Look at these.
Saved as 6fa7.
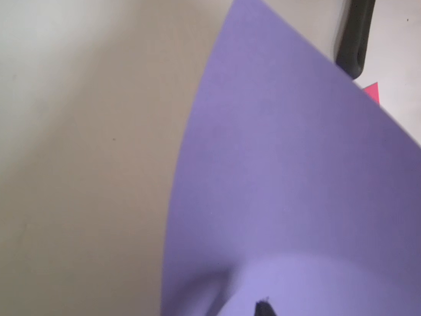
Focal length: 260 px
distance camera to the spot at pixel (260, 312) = 8 cm
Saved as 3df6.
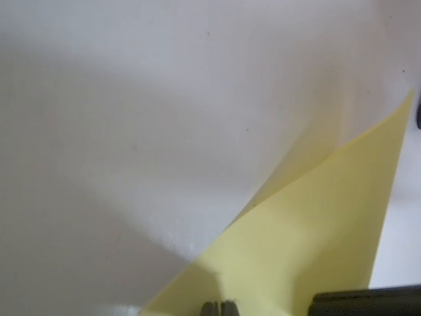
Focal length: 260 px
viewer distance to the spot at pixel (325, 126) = 12 cm
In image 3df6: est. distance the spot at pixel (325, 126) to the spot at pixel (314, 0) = 5 cm
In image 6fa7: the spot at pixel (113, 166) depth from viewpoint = 10 cm
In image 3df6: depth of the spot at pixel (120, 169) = 7 cm
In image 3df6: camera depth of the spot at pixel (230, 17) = 8 cm
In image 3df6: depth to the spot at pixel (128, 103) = 7 cm
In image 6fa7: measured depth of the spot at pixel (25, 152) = 8 cm
